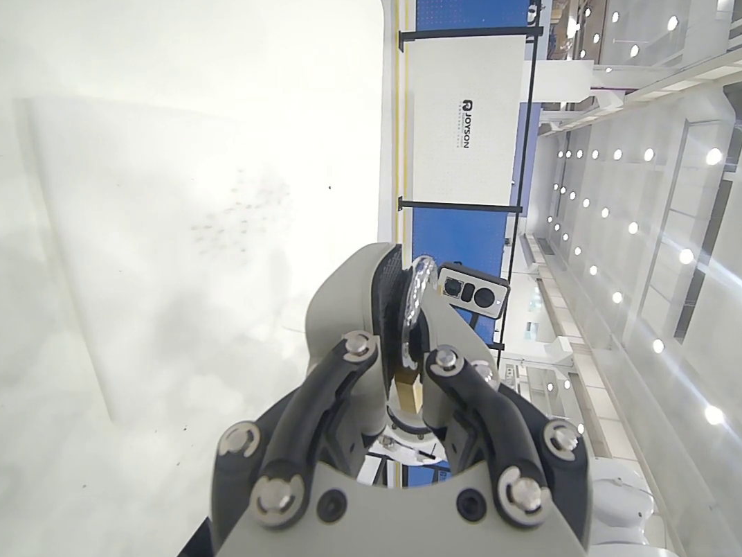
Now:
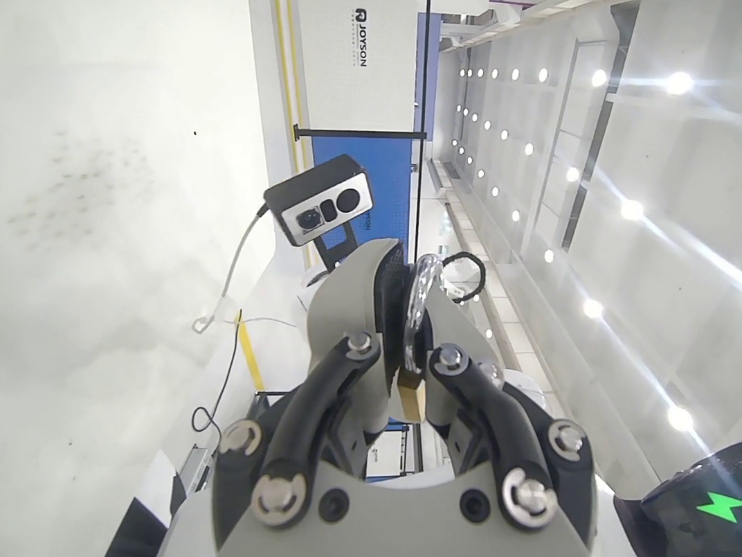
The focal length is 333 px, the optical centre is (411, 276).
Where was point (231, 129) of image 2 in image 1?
[356, 188]
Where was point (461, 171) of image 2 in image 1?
[555, 247]
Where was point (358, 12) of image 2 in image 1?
[465, 102]
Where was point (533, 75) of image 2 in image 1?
[638, 155]
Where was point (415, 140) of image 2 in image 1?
[510, 215]
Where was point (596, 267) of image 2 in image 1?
[719, 364]
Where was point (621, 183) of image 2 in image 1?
out of view
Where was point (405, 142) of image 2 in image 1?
[500, 216]
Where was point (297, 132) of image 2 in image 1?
[401, 203]
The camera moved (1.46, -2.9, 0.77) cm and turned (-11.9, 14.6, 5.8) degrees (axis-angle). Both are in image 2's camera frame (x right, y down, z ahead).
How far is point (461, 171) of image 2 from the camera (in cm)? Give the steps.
Same point in image 1: (555, 247)
Lens distortion: small
With the camera's turn undone = (555, 247) rotated by (11.9, -14.6, -5.8) degrees = (459, 169)
Shift in x = 459 - 461 = -2 px, too small to triangulate
Estimated depth ≈ 775.2 cm
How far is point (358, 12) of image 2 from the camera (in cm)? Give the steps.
Same point in image 1: (465, 102)
Lens distortion: too large to triangulate
Estimated depth ≈ 239.8 cm
